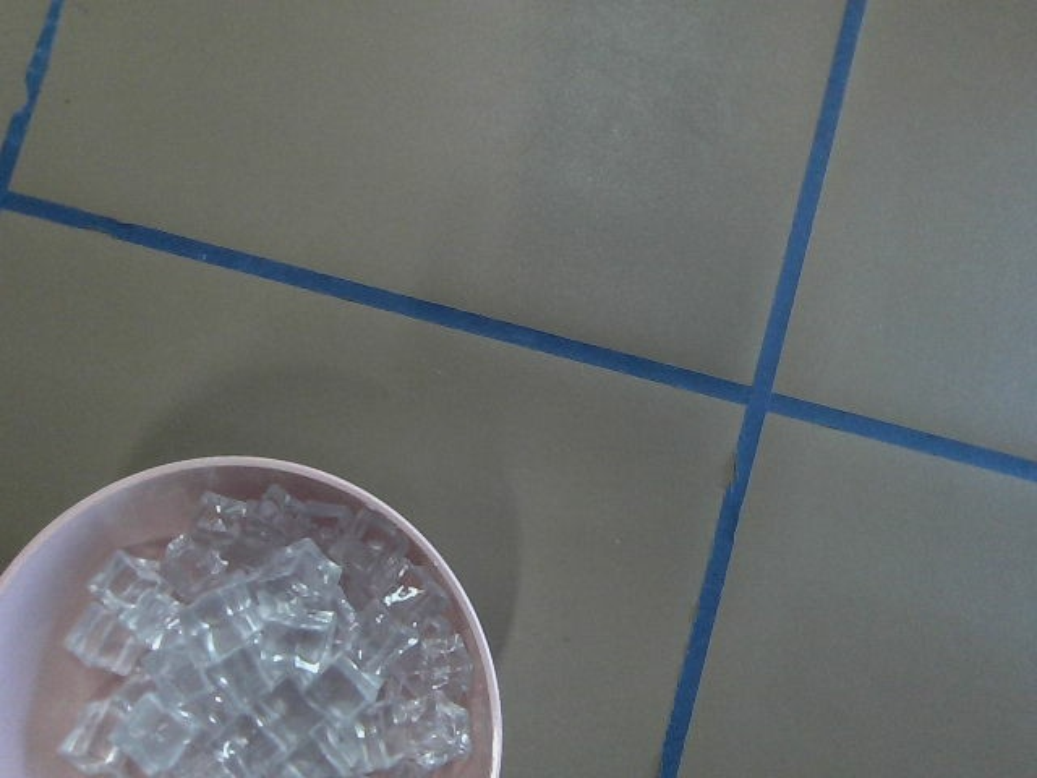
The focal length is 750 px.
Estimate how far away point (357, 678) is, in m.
0.311
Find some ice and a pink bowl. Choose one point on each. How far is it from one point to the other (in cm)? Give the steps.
Ice: pixel (102, 644), depth ≈ 32.0 cm
Pink bowl: pixel (149, 506), depth ≈ 30.6 cm
Difference across the image ≈ 6.7 cm
Depth difference = 32.0 - 30.6 = 1.4 cm
Straight-line distance = sqrt(difference across the image^2 + depth difference^2) = sqrt(6.7^2 + 1.4^2) = 6.8 cm
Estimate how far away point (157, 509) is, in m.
0.313
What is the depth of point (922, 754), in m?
0.363
